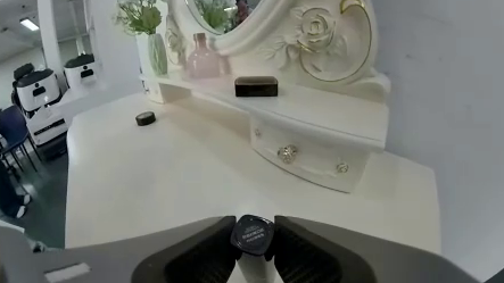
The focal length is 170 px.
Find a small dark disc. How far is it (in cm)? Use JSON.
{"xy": [145, 117], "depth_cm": 38.5}
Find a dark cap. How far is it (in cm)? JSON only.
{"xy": [254, 236], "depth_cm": 9.1}
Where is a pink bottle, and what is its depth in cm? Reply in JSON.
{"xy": [201, 59], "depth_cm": 38.2}
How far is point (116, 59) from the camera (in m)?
0.907
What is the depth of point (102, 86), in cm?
89.3
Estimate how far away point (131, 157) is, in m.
0.275
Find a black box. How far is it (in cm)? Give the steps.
Location: (257, 85)
Endpoints: (234, 86), (278, 86)
Span in pixels = 278 - 234 = 44 px
True span ~ 6.4 cm
Distance from the camera = focal length * true span / span in pixels = 170 * 6.4 / 44 = 24.7 cm
